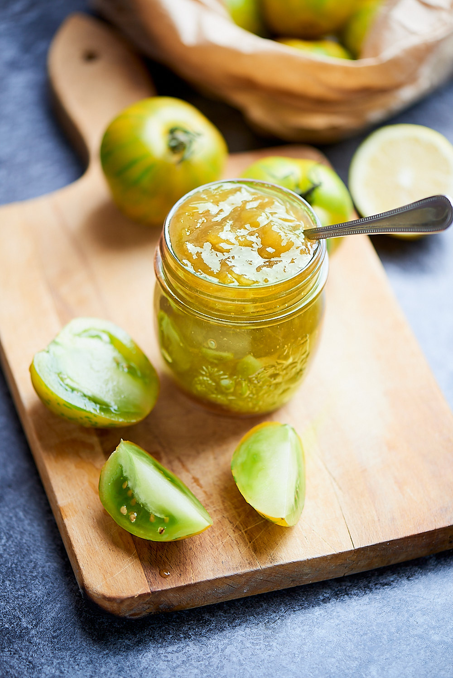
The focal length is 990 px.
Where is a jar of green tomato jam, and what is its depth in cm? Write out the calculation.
Pixel: (240, 295)
Endpoints: (238, 413), (240, 179)
Span in the image = sqrt((240 - 238)**2 + (413 - 179)**2) = 234 px
Actual span ~ 9.4 cm
Distance = focal length * actual span / span in the image = 990 * 9.4 / 234 = 39.8 cm
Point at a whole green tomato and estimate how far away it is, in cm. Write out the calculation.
Pixel: (159, 156)
Endpoints: (114, 199), (203, 115)
Span in the image = sqrt((203 - 114)**2 + (199 - 115)**2) = 122 px
Actual span ~ 6.1 cm
Distance = focal length * actual span / span in the image = 990 * 6.1 / 122 = 49.5 cm
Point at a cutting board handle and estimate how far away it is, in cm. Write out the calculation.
Pixel: (93, 78)
Endpoints: (89, 16), (96, 160)
Span in the image = sqrt((96 - 89)**2 + (160 - 16)**2) = 144 px
Actual span ~ 8.4 cm
Distance = focal length * actual span / span in the image = 990 * 8.4 / 144 = 57.8 cm
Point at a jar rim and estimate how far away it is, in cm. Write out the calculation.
Pixel: (248, 182)
Endpoints: (163, 231), (324, 241)
Span in the image = sqrt((324 - 163)**2 + (241 - 231)**2) = 161 px
Actual span ~ 6.5 cm
Distance = focal length * actual span / span in the image = 990 * 6.5 / 161 = 40.0 cm
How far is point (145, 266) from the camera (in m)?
0.495
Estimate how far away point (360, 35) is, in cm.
56.4
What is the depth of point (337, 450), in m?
0.427
